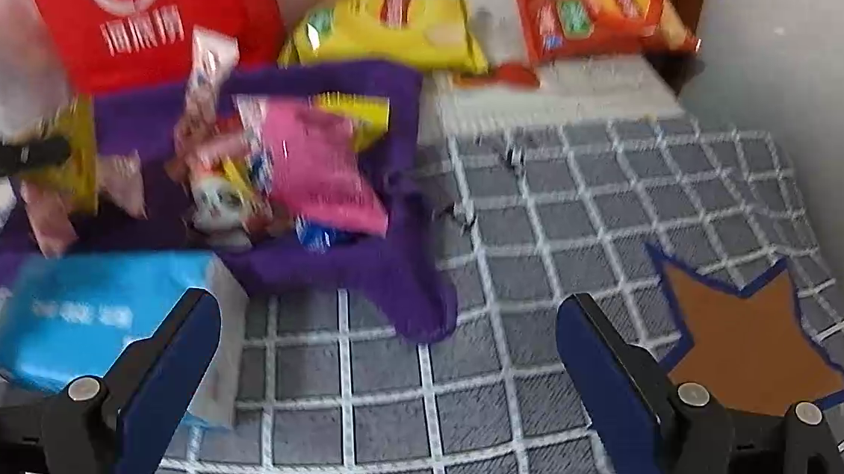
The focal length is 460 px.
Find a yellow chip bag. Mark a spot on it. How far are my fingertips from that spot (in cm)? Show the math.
Where the fingertips would meet: at (391, 298), depth: about 12.9 cm
Yellow chip bag: at (421, 32), depth: about 41.2 cm
Ahead = object depth - fingertip depth = 41.2 - 12.9 = 28.3 cm
Right of the fingertips: about 3.0 cm
Down from the fingertips: about -16.5 cm
Distance = sqrt(ahead^2 + right^2 + down^2) = sqrt(28.3^2 + 3.0^2 + (-16.5)^2) = 32.9 cm
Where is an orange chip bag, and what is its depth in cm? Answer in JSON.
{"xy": [616, 12], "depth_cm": 41.1}
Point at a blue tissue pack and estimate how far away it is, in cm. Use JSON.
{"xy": [72, 311], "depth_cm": 19.7}
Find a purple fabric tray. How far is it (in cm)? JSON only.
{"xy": [392, 268], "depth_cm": 23.6}
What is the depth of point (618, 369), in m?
0.075
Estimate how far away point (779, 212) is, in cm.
26.7
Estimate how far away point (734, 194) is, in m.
0.278
